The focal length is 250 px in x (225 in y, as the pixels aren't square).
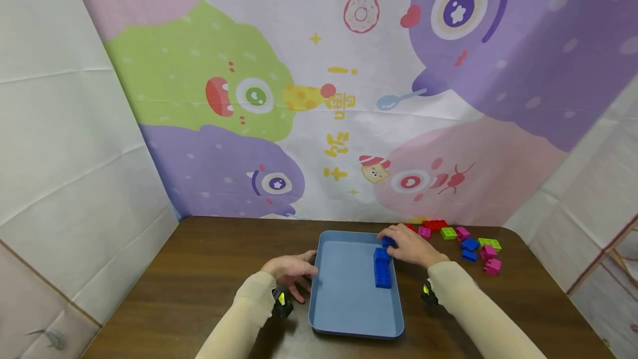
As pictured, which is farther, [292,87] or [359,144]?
[359,144]

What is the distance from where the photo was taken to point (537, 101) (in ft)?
1.590

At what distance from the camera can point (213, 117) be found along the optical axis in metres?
0.548

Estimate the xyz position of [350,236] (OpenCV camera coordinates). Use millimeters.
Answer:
(79, 169, 683)

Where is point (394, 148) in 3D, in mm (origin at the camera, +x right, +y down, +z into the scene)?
(161, -78, 552)

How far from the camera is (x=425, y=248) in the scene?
0.541 m

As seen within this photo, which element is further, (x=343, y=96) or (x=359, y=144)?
(x=359, y=144)

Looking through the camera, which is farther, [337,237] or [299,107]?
[337,237]

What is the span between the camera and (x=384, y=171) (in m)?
0.594

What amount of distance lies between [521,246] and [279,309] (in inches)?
26.37

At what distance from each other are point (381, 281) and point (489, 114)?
0.452m

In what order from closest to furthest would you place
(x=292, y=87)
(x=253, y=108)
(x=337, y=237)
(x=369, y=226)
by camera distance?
(x=292, y=87) < (x=253, y=108) < (x=337, y=237) < (x=369, y=226)

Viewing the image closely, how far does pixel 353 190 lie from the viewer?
0.650 meters

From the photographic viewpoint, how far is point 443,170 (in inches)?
23.31

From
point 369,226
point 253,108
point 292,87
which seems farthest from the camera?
point 369,226

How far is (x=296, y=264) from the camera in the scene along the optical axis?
51.7 centimetres

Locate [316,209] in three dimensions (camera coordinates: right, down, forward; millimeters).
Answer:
(-15, 95, 727)

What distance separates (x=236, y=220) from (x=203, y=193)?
0.135 m

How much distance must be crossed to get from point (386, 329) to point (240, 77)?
2.052ft

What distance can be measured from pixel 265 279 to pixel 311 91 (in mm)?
399

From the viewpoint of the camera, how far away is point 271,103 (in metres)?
0.516

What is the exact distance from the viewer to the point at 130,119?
0.530 metres

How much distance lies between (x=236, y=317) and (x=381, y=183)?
43.0cm
